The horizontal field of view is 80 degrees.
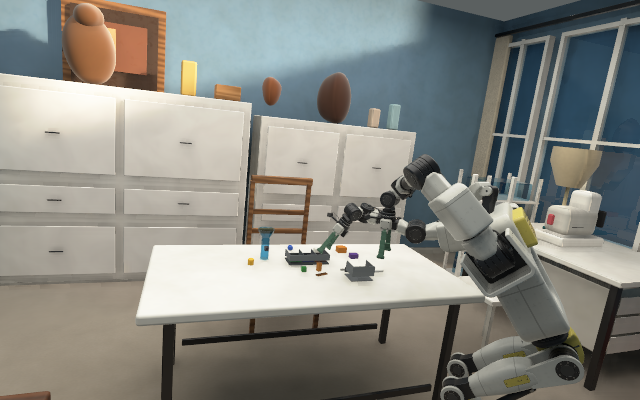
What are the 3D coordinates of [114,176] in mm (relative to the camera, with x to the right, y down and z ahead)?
(-1700, -194, 3177)

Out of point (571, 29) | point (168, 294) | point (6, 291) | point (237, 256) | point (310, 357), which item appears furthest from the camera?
point (571, 29)

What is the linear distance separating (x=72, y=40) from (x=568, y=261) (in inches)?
157.62

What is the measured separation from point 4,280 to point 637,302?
15.262 ft

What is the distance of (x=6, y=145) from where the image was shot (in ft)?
9.429

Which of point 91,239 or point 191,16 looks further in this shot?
point 191,16

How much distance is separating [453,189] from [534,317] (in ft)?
1.882

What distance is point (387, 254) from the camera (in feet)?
8.317

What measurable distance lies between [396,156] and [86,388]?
3.184m

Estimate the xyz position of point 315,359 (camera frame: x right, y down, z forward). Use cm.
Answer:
(-3.0, 106.3, 255.9)

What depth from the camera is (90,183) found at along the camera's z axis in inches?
123.31

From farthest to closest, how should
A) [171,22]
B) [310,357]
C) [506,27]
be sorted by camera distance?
[506,27] → [171,22] → [310,357]

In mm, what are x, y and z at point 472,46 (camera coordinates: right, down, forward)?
(1851, -1863, 4661)

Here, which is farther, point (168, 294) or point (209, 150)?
point (209, 150)

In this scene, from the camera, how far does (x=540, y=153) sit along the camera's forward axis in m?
4.056

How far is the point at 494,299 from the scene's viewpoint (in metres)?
2.546

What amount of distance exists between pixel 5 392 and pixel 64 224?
1.463m

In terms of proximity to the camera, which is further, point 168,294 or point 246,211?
point 246,211

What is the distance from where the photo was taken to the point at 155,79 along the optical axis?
11.655 feet

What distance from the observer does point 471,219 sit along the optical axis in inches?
49.32

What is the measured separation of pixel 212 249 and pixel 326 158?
178.2 cm

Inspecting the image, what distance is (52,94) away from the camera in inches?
114.01

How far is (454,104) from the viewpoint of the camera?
475.8 cm
